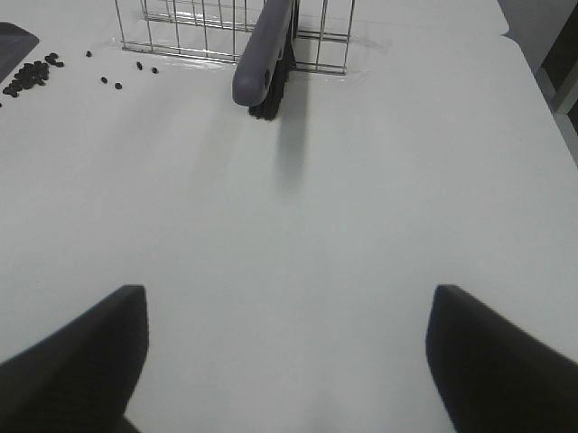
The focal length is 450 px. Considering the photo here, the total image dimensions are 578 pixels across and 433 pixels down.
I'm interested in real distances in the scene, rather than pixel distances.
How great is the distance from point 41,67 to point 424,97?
0.465 meters

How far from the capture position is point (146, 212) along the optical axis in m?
0.420

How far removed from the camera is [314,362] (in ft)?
1.114

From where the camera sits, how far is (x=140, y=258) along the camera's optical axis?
15.27 inches

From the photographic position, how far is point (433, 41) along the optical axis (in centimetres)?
64.6

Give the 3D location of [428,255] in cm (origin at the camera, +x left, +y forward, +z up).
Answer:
(-12.6, 40.9, -5.0)

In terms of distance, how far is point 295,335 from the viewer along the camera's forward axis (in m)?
0.352

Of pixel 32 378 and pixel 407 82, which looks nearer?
pixel 32 378

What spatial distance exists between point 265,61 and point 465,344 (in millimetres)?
310

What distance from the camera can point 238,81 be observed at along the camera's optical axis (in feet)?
1.139

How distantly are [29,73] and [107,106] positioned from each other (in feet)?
0.367

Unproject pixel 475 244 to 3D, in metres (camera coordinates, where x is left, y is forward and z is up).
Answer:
(-0.172, 0.420, -0.041)

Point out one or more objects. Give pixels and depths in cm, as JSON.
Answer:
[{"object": "coffee beans", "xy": [27, 76], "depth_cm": 53.4}, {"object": "brush", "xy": [266, 54], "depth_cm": 37.6}]

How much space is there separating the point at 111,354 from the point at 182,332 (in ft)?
0.870

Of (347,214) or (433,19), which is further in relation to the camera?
(433,19)

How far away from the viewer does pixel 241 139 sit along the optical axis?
493mm

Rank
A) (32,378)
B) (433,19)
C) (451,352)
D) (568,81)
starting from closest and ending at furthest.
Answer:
(32,378)
(451,352)
(433,19)
(568,81)

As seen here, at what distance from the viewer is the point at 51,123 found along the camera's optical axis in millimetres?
489
